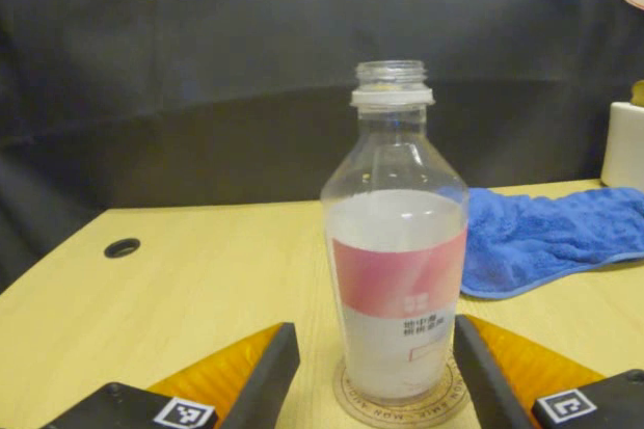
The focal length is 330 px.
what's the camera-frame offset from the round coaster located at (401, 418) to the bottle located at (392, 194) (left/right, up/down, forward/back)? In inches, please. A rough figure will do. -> Left by 1 inch, up by 6 inches and back by 1 inch.
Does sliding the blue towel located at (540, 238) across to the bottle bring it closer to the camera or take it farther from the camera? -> Closer.
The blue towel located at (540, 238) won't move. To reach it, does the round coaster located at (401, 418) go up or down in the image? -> Up.
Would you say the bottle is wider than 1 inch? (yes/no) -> Yes.
